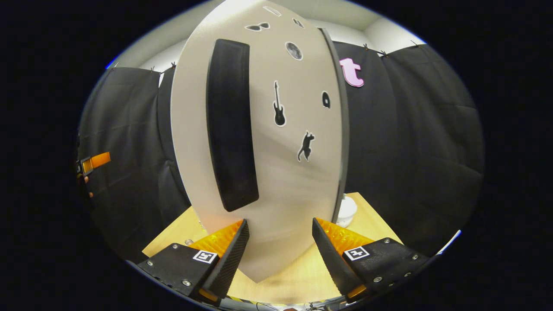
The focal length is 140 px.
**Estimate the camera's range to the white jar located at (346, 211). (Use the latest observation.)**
approximately 21.8cm

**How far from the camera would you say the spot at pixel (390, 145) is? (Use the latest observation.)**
approximately 34.6cm

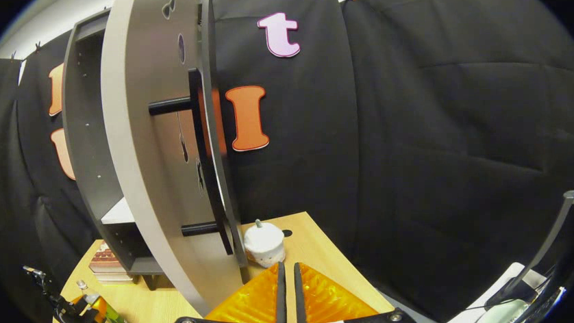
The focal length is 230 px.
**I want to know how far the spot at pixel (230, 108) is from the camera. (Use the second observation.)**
approximately 40.2cm

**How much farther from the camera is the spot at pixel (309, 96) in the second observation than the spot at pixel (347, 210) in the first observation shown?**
22.1cm

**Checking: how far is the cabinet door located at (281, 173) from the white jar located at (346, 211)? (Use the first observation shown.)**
approximately 18.3cm

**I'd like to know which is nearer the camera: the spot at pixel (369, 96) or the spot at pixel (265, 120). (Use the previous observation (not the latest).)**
the spot at pixel (265, 120)

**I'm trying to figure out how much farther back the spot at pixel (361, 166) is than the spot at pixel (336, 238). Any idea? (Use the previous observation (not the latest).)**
approximately 29.5cm

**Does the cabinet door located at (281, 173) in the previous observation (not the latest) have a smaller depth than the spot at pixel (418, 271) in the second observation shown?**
yes

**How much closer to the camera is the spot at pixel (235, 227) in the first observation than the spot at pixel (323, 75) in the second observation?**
32.7cm

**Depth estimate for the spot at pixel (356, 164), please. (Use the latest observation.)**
approximately 49.8cm

